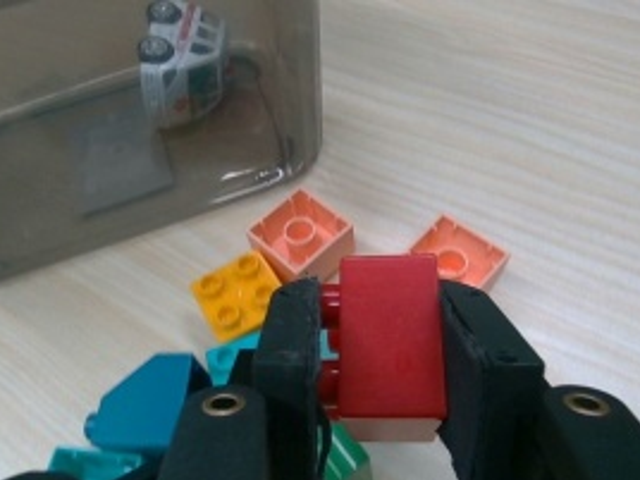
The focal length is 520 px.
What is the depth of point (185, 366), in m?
0.17
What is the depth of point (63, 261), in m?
0.24
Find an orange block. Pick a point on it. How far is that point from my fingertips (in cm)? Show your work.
Where the fingertips would meet: at (372, 316), depth ≈ 11.2 cm
Orange block: at (302, 235), depth ≈ 21.8 cm
Forward = object depth - fingertip depth = 21.8 - 11.2 = 10.6 cm
Right of the fingertips ≈ -2.1 cm
Down from the fingertips ≈ -2.8 cm
Total distance = √(forward² + right² + down²) = √(10.6² + (-2.1)² + (-2.8)²) = 11.2 cm
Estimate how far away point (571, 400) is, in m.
0.07
